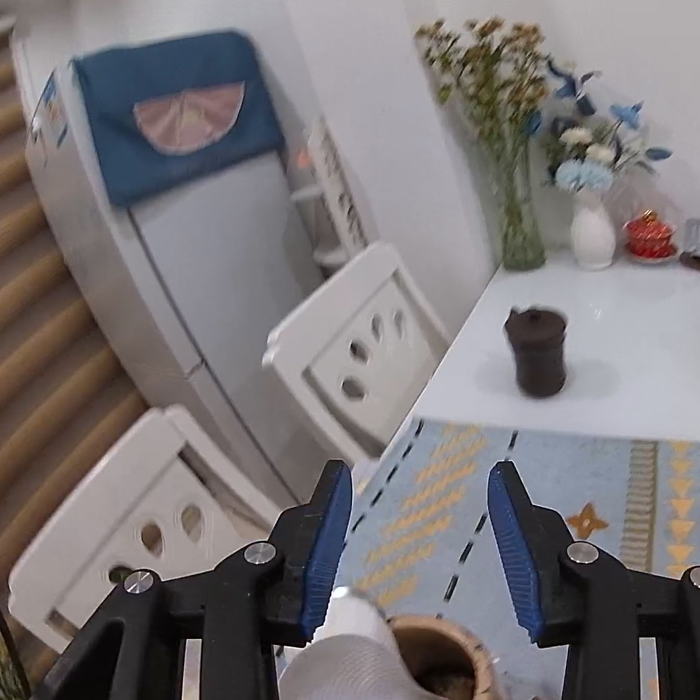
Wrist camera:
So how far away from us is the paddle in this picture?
15.8 centimetres
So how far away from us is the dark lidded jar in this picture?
48.8 centimetres
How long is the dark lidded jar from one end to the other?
11.9 centimetres
